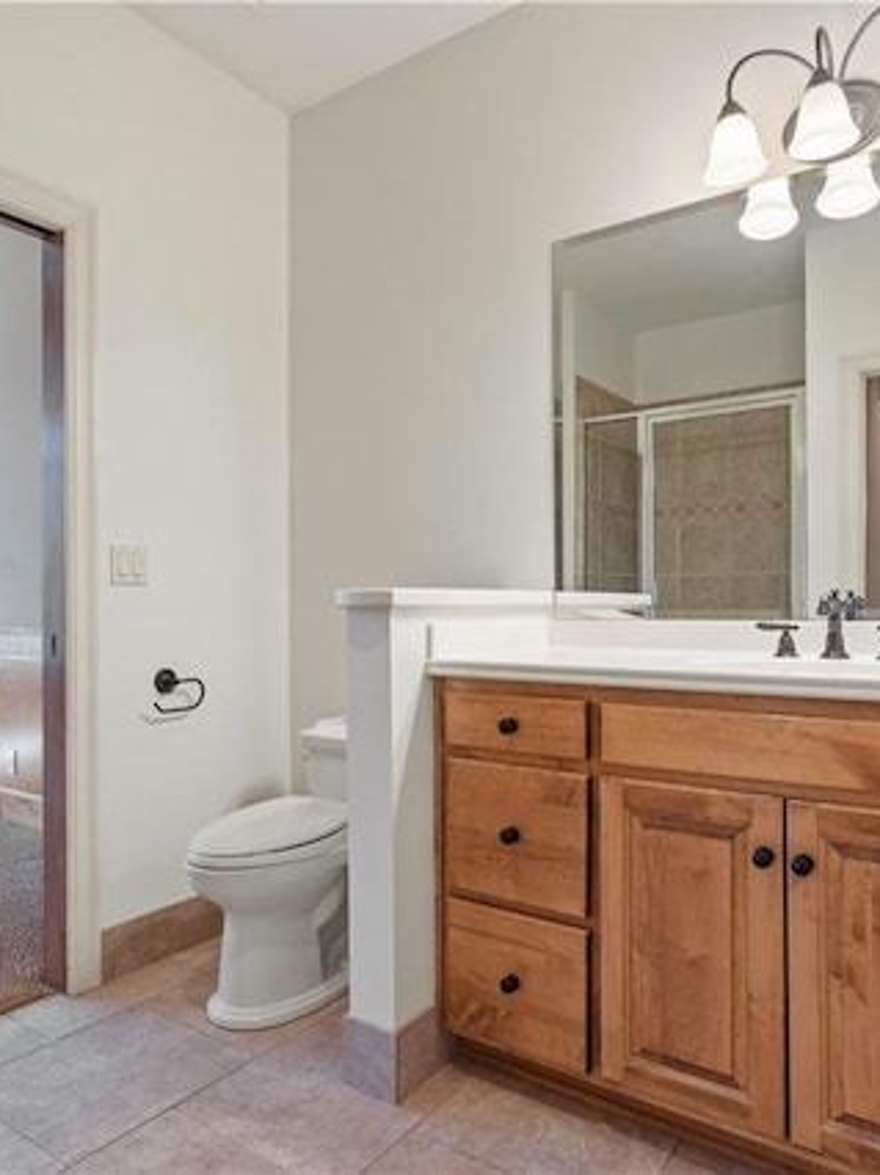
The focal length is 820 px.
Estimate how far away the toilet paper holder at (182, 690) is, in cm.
237.5
